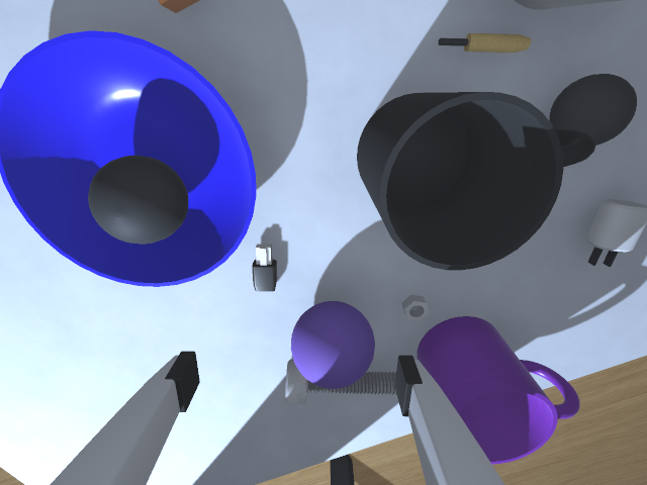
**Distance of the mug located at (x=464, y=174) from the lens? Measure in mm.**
It's roughly 238 millimeters from the lens.

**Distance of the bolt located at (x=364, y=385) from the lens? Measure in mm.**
It's roughly 297 millimeters from the lens.

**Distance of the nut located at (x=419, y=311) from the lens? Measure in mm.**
It's roughly 291 millimeters from the lens.

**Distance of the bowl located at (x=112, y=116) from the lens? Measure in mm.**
It's roughly 224 millimeters from the lens.

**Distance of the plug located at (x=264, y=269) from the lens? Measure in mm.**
It's roughly 262 millimeters from the lens.

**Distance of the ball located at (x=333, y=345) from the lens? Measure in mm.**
It's roughly 235 millimeters from the lens.

